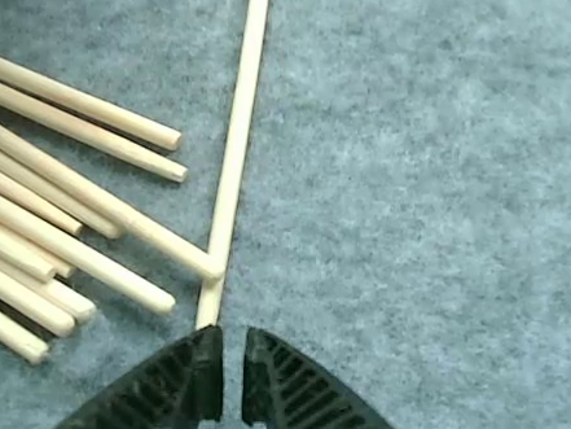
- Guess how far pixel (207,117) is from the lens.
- About 0.167 m
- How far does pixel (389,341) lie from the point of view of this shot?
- About 0.150 m
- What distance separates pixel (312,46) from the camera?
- About 0.175 m
